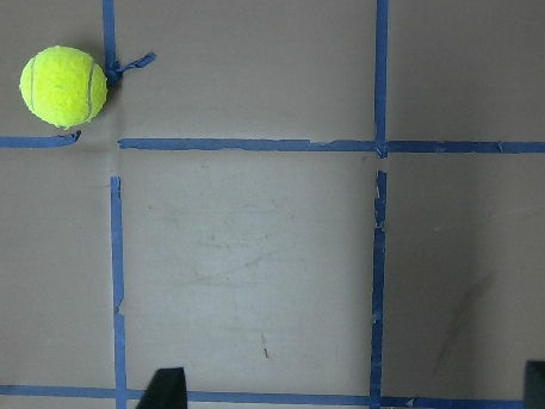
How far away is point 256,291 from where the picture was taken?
0.517 metres

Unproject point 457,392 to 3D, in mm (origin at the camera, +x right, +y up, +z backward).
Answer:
(173, -176, -514)

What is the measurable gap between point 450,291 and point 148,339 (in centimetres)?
28.5

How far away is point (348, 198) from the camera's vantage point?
49.3 cm

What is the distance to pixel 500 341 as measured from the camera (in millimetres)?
501

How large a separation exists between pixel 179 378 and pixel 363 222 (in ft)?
1.211

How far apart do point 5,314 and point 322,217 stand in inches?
12.43

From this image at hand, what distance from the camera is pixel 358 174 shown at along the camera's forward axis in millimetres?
489

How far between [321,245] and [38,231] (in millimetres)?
262

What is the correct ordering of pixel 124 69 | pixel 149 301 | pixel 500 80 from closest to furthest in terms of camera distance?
pixel 500 80, pixel 124 69, pixel 149 301

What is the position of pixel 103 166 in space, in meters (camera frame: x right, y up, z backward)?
(-0.153, 0.035, -0.512)

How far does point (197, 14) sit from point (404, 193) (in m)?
0.241

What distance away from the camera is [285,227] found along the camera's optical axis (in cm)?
50.4

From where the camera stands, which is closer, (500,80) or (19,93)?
(500,80)

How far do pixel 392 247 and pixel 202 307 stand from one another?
0.609 ft

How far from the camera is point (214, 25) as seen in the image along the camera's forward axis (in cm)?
48.0

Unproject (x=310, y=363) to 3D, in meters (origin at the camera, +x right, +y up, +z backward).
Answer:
(0.036, -0.149, -0.524)

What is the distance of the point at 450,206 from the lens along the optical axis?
485mm

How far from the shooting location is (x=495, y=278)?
0.492 m

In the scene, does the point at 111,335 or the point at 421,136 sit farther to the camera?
the point at 111,335

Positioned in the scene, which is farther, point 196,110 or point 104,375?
point 104,375

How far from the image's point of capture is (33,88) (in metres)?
0.444

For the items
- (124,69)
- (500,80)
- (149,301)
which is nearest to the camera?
(500,80)
